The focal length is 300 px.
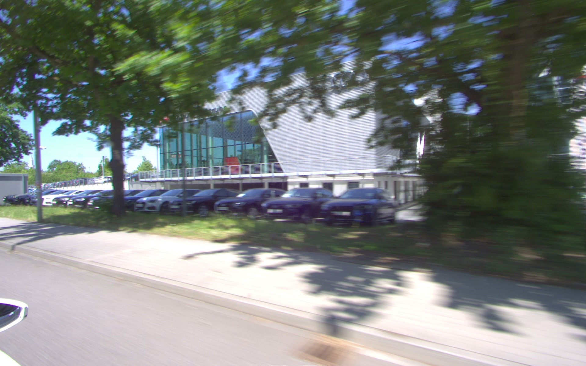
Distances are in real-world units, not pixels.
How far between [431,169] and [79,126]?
51.9 feet

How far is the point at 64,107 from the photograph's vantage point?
12544 millimetres

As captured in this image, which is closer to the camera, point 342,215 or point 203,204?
point 342,215

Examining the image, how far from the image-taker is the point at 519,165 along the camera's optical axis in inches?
202

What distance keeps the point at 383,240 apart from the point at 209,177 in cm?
2918

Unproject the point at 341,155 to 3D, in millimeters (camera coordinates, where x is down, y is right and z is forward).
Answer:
(-2788, 4214, 26501)

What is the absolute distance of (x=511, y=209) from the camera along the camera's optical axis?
4810mm

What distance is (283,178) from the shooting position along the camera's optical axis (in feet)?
97.9

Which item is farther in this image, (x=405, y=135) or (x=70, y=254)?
(x=405, y=135)

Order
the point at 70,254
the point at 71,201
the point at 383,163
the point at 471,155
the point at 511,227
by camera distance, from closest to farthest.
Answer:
the point at 511,227 < the point at 471,155 < the point at 70,254 < the point at 71,201 < the point at 383,163

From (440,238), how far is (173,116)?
348 inches

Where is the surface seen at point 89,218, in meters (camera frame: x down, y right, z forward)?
(1.15, -8.14, 11.99)

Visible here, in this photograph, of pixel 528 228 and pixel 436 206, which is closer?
pixel 528 228

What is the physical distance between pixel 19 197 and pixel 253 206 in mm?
24155

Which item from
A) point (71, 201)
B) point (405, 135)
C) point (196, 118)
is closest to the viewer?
point (405, 135)

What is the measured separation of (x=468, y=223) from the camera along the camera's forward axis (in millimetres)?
5841

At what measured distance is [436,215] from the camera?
21.2 ft

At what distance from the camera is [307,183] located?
28.6 metres

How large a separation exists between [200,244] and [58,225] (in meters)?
7.40

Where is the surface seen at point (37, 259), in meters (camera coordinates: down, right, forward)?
(1.50, -5.65, 6.61)

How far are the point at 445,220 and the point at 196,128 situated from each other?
9174mm

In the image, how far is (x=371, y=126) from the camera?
81.9 ft

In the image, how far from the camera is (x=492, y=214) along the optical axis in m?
5.31
